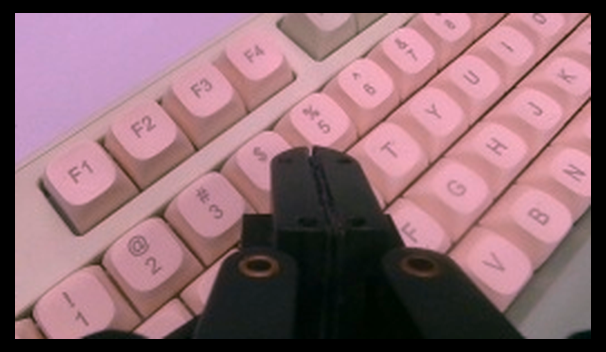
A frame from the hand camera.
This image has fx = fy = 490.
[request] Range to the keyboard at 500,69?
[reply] 153 millimeters
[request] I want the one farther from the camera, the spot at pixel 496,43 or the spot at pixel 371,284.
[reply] The spot at pixel 496,43
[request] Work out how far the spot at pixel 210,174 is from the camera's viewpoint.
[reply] 120 millimeters
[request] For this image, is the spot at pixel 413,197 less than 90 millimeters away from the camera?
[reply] No
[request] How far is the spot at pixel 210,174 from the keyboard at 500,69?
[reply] 95 millimeters
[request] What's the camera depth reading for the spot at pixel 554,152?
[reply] 142 millimeters
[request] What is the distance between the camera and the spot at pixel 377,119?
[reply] 141 millimeters
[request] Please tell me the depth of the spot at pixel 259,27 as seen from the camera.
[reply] 152 millimeters
